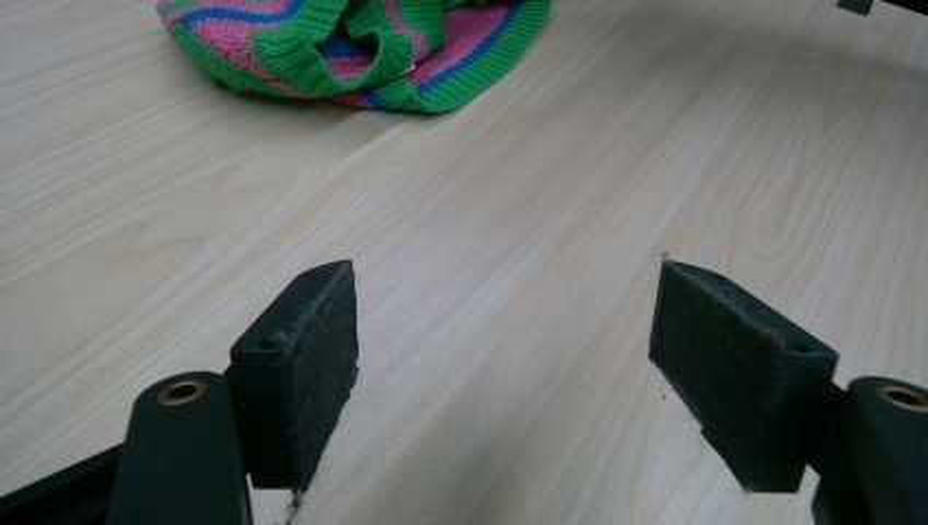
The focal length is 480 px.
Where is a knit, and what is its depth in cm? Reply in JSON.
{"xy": [395, 55], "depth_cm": 21.3}
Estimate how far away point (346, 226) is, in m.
0.181
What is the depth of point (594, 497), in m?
0.132
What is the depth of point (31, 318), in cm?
14.8
